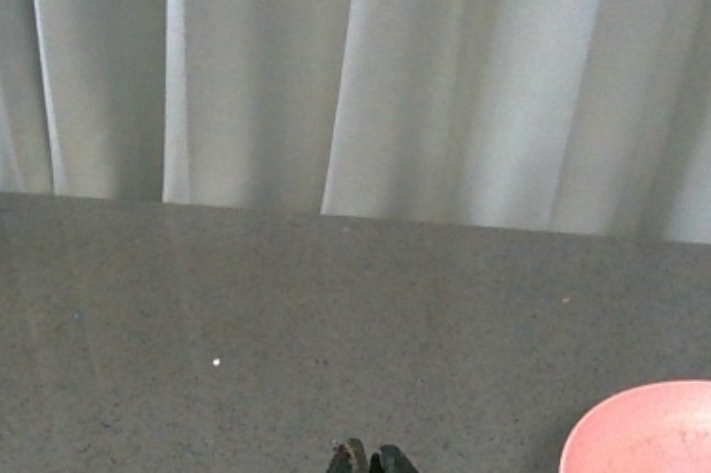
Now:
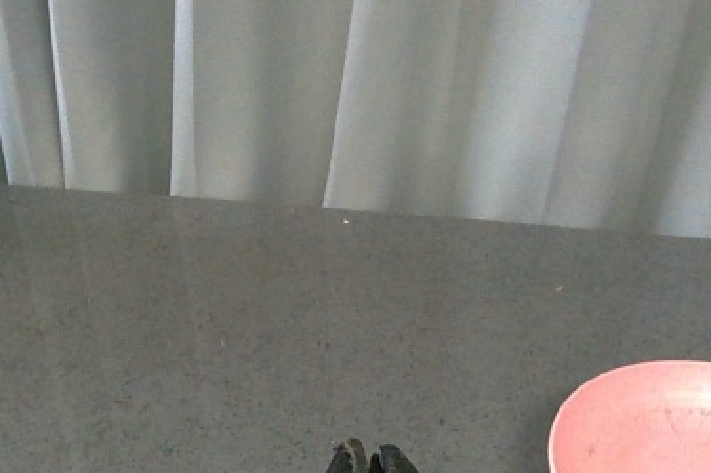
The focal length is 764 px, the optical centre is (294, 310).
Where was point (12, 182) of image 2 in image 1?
[0, 188]
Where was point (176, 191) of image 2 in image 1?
[169, 198]
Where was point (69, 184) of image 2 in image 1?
[59, 190]
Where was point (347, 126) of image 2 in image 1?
[346, 131]
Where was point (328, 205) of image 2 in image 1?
[326, 211]
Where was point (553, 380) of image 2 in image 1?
[562, 399]
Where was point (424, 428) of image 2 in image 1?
[426, 453]
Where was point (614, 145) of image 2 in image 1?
[622, 149]
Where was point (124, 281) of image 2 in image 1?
[115, 293]
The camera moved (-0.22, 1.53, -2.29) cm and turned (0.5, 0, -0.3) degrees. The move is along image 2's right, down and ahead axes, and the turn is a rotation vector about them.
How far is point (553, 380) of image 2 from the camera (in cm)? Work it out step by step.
Same point in image 1: (562, 399)
Lens distortion: small
Corrected for the turn = (562, 399) rotated by (-0.5, 0, 0.3) degrees = (562, 407)
Shift in y = 407 − 380 = 27 px
Pixels from centre = 407 − 310 = 97 px
Depth = (focal length × move down − pixels from centre × move ahead) / shift = (764 × 1.53 − 97 × (-2.29)) / 27 = (1168.92 − (-222.13)) / 27 = 1391.05 / 27 = 51.5 cm
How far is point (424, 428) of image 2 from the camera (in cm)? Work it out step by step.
Same point in image 1: (426, 453)
Lens distortion: small
Corrected for the turn = (426, 453) rotated by (-0.5, 0, 0.3) degrees = (425, 461)
Shift in y = 461 − 428 = 33 px
Pixels from centre = 461 − 310 = 151 px
Depth = (focal length × move down − pixels from centre × move ahead) / shift = (764 × 1.53 − 151 × (-2.29)) / 33 = (1168.92 − (-345.79)) / 33 = 1514.71 / 33 = 45.9 cm
